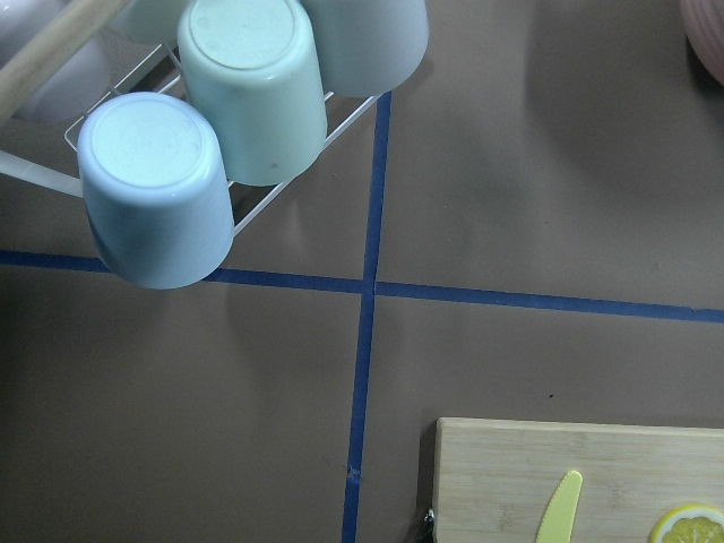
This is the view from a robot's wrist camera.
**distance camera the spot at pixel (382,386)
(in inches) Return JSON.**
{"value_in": 14.4}

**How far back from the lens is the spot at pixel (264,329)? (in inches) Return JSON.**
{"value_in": 14.4}

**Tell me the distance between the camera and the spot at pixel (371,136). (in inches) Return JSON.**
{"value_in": 14.5}

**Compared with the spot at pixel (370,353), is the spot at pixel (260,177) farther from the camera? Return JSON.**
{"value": false}

